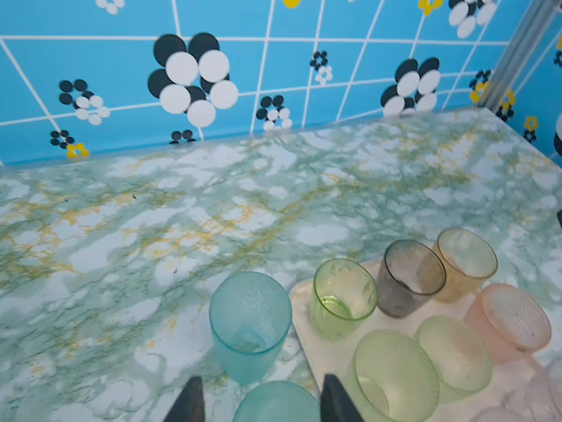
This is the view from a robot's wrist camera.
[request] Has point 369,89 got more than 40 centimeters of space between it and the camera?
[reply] Yes
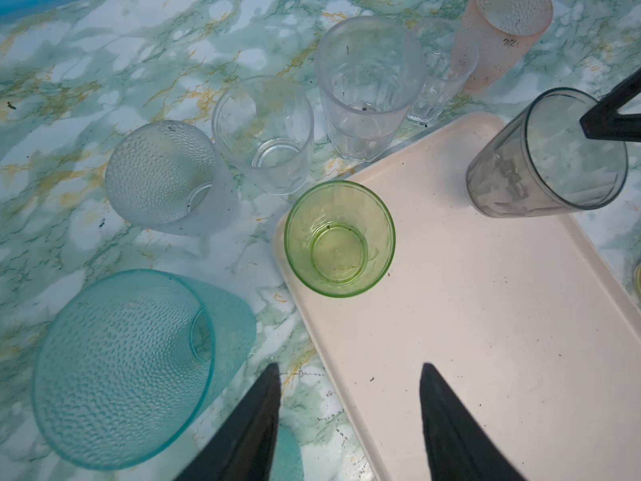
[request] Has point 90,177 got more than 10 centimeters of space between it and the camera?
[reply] Yes
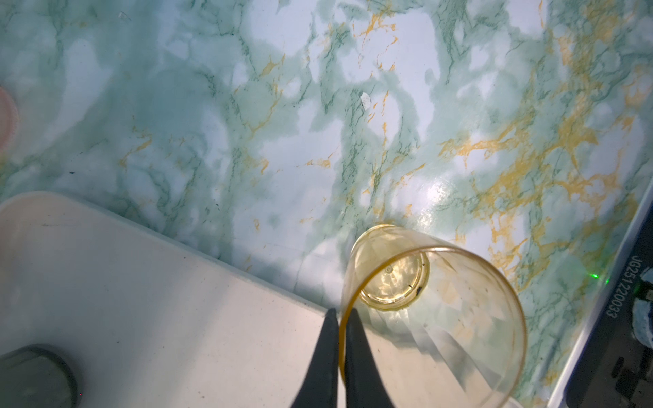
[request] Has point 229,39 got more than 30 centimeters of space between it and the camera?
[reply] No
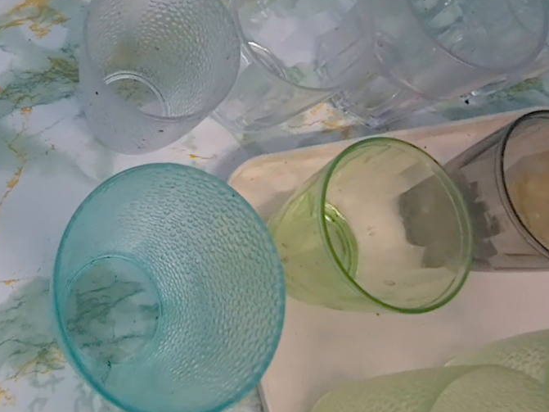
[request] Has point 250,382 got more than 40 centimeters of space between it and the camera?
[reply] No
